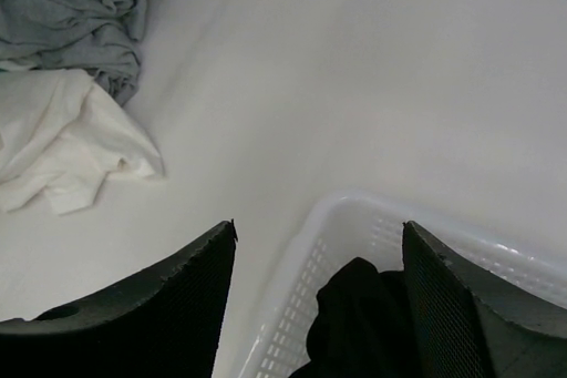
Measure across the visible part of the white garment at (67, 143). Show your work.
True span: about 17.1 cm
Opposite edges: (67, 70), (67, 212)
Span in pixels = 212 - 70 = 142 px
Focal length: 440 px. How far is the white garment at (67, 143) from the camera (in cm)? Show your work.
Distance from the camera = focal length * true span / span in pixels = 440 * 17.1 / 142 = 53.0 cm
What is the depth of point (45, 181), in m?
0.490
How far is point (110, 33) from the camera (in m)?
0.549
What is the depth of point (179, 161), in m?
0.510
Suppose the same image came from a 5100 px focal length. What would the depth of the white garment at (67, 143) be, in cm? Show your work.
Distance from the camera = focal length * true span / span in pixels = 5100 * 17.1 / 142 = 614.2 cm
